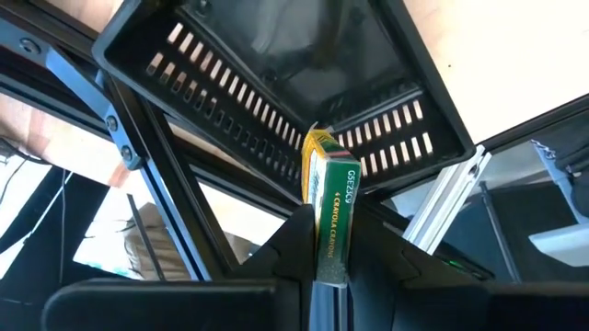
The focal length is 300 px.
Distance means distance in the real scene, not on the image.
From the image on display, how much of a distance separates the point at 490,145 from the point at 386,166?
103 millimetres

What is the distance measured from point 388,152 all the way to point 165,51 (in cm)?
13.8

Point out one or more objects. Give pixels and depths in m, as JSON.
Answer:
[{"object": "crayon box", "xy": [331, 207], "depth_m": 0.081}, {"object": "black basket", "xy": [277, 55], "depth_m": 0.179}]

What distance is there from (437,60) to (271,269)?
16.7cm

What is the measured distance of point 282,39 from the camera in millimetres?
170

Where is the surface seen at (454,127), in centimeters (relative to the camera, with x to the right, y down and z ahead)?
(7.7, -2.0, 14.4)

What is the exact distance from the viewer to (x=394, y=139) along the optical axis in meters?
0.187

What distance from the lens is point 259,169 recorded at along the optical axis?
19.0 cm

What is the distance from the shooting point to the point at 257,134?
191 mm

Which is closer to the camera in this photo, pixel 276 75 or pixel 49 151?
pixel 276 75

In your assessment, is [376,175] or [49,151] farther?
[49,151]

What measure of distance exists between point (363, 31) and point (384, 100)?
0.165 ft

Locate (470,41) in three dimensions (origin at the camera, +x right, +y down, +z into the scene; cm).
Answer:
(9.7, -7.0, 16.4)

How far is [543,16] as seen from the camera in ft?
0.495

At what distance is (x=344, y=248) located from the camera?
0.086m

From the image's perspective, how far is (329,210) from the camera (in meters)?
0.082

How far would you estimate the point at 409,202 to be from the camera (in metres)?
0.282

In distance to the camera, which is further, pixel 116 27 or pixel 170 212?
pixel 170 212
